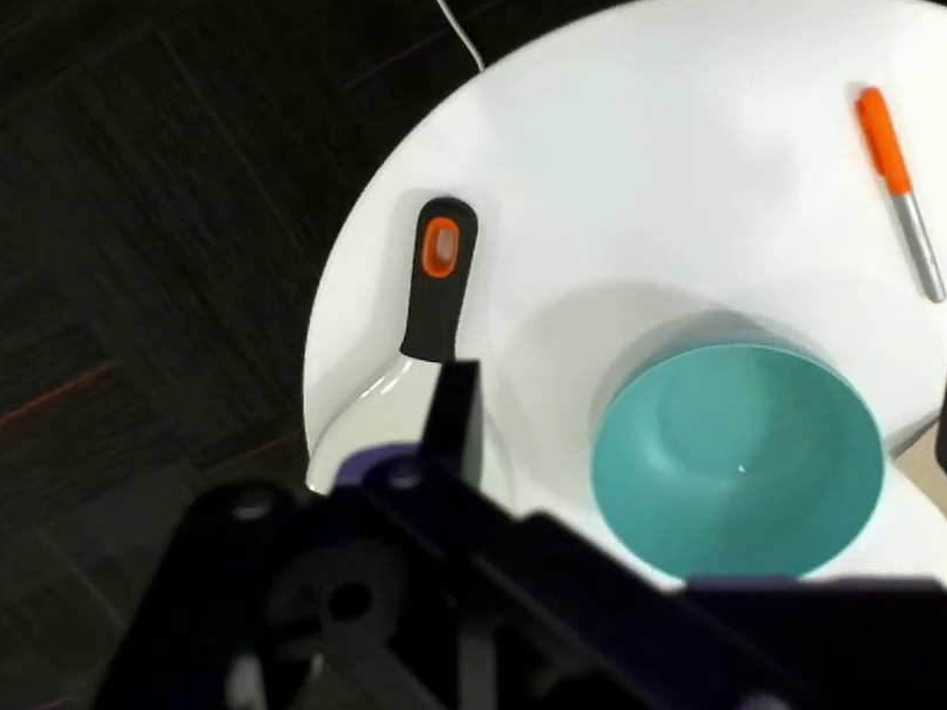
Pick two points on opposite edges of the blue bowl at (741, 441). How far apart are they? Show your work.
Physical span ≈ 18.3 cm
Edges: (592, 461), (883, 458)
Span in the image = √((883 - 592)² + (461 - 458)²) = 291 px
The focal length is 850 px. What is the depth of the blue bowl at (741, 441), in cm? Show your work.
Depth = focal length × physical span / span in the image = 850 × 18.3 / 291 = 53.5 cm
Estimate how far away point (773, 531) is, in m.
0.58
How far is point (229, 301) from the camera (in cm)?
138.0
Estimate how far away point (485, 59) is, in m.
1.20
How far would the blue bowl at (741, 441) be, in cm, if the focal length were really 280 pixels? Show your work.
Depth = focal length × physical span / span in the image = 280 × 18.3 / 291 = 17.6 cm
